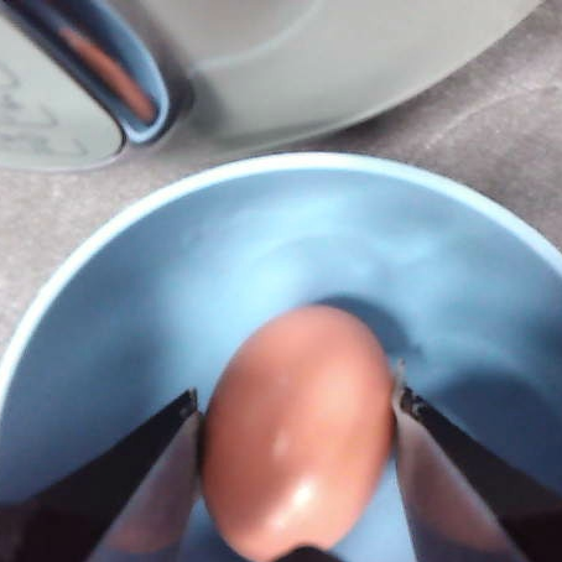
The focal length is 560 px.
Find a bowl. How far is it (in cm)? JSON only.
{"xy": [504, 337], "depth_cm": 12.2}
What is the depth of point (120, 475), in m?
0.089
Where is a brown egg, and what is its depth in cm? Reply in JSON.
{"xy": [297, 436], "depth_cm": 11.0}
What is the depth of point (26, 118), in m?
0.083
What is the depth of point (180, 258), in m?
0.119
